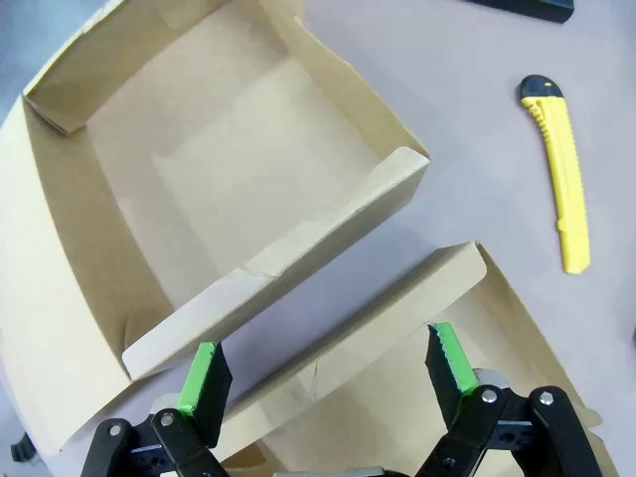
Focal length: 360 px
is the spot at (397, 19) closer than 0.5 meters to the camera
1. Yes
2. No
1

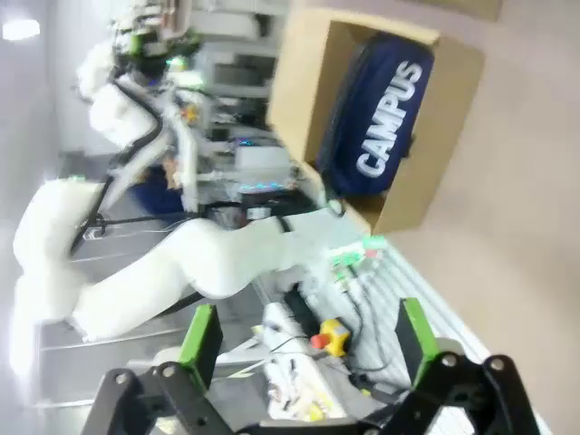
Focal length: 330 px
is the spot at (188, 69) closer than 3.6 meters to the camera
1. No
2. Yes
2

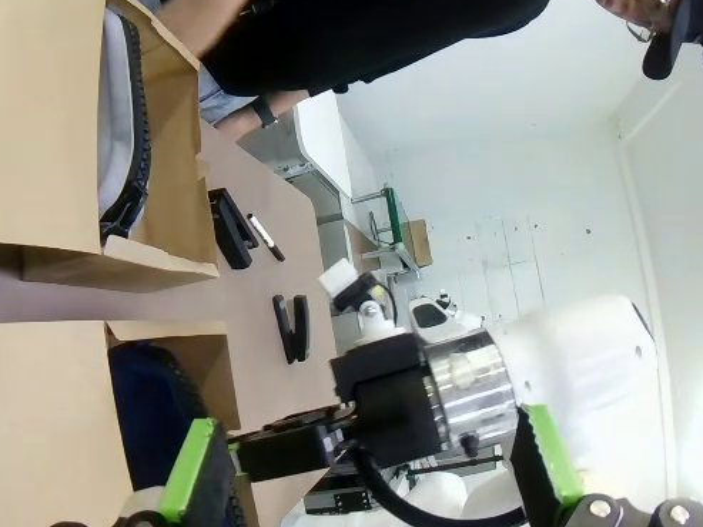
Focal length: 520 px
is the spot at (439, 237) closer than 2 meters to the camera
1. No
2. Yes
1

